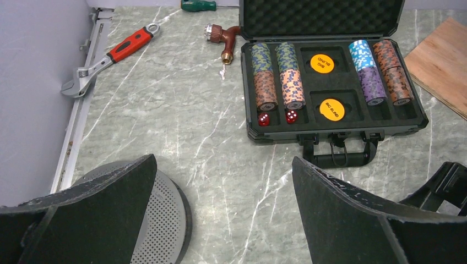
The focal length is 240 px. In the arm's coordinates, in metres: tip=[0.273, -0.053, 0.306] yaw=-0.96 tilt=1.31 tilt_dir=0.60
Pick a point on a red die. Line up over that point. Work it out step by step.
Red die: pixel (263, 118)
Where the gripper would land: (221, 212)
Offset right in the image ≈ 0.071 m
Offset up in the image ≈ 0.160 m
Image right, in the arm's axes = (cos(yaw), sin(yaw)) = (cos(-0.96), sin(-0.96)) = (0.574, -0.819)
Image up, in the arm's axes = (-sin(yaw), cos(yaw)) = (0.819, 0.574)
Move = offset right * image right + offset up * image up = 0.071 * (0.574, -0.819) + 0.160 * (0.819, 0.574) = (0.172, 0.034) m
Target = tip + move = (0.273, -0.053) + (0.172, 0.034) = (0.445, -0.019) m
Distance to move = sqrt(0.172^2 + 0.034^2) = 0.175 m
Lined up already (within 0.02 m)? 0.175 >= 0.02, so no
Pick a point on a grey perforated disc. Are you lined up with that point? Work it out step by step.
Grey perforated disc: pixel (162, 241)
Where the gripper would land: (221, 212)
Offset right in the image ≈ -0.083 m
Offset up in the image ≈ -0.048 m
Image right, in the arm's axes = (cos(yaw), sin(yaw)) = (cos(-0.96), sin(-0.96)) = (0.574, -0.819)
Image up, in the arm's axes = (-sin(yaw), cos(yaw)) = (0.819, 0.574)
Move = offset right * image right + offset up * image up = -0.083 * (0.574, -0.819) + (-0.048) * (0.819, 0.574) = (-0.087, 0.040) m
Target = tip + move = (0.273, -0.053) + (-0.087, 0.040) = (0.186, -0.013) m
Distance to move = sqrt((-0.087)^2 + 0.040^2) = 0.096 m
Lined up (within 0.02 m)? 0.096 >= 0.02, so no
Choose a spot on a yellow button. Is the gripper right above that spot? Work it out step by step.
Yellow button: pixel (331, 107)
Where the gripper would land: (221, 212)
Offset right in the image ≈ 0.206 m
Offset up in the image ≈ 0.193 m
Image right, in the arm's axes = (cos(yaw), sin(yaw)) = (cos(-0.96), sin(-0.96)) = (0.574, -0.819)
Image up, in the arm's axes = (-sin(yaw), cos(yaw)) = (0.819, 0.574)
Move = offset right * image right + offset up * image up = 0.206 * (0.574, -0.819) + 0.193 * (0.819, 0.574) = (0.276, -0.058) m
Target = tip + move = (0.273, -0.053) + (0.276, -0.058) = (0.549, -0.111) m
Distance to move = sqrt(0.276^2 + (-0.058)^2) = 0.282 m
Lined up (within 0.02 m)? 0.282 >= 0.02, so no
